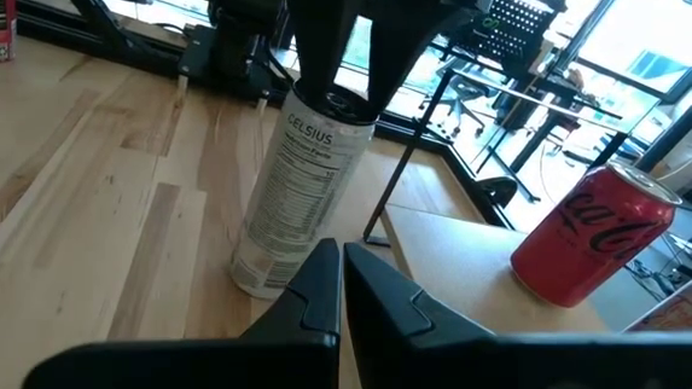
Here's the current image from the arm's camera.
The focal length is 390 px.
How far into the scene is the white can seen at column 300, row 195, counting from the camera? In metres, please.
0.236 m.
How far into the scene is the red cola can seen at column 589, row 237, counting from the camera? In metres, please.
0.298 m.
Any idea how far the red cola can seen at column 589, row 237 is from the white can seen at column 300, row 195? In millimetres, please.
232 mm.
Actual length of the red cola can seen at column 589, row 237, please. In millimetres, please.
127 mm.
